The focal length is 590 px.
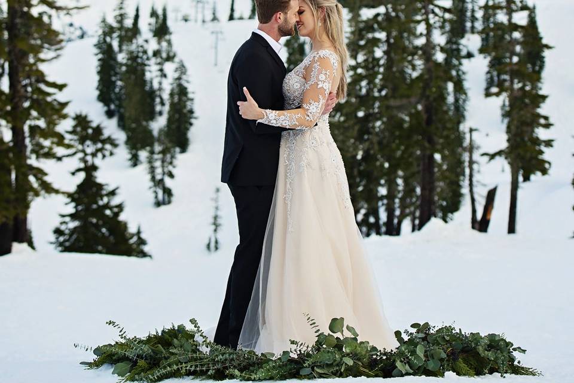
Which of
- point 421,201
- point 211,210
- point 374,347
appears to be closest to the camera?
point 374,347

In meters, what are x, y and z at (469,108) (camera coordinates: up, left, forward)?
(10.53, -23.05, 74.88)

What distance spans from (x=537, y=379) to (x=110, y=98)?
7853 centimetres

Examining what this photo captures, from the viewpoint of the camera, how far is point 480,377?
4355 mm

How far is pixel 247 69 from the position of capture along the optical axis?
466 centimetres

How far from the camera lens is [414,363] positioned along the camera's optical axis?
14.0 feet

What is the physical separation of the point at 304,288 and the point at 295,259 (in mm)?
247

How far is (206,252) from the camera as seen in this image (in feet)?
169

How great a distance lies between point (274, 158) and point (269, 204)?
0.39 metres

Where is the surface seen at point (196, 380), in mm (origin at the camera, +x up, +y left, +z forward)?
(-1375, 660, 4324)

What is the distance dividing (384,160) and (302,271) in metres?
22.9

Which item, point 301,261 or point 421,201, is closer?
point 301,261

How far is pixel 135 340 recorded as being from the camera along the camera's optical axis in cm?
497

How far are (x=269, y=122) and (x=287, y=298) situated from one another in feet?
4.65

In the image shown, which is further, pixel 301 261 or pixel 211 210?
pixel 211 210

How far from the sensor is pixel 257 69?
4.66 m

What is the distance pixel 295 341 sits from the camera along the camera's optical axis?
4.54 metres

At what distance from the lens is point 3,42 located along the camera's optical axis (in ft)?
54.7

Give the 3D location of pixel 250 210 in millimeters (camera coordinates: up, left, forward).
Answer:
(-163, 308, 4973)

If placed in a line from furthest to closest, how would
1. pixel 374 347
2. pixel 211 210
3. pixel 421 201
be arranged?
1. pixel 211 210
2. pixel 421 201
3. pixel 374 347

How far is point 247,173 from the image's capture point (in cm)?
485

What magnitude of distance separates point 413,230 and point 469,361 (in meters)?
30.4
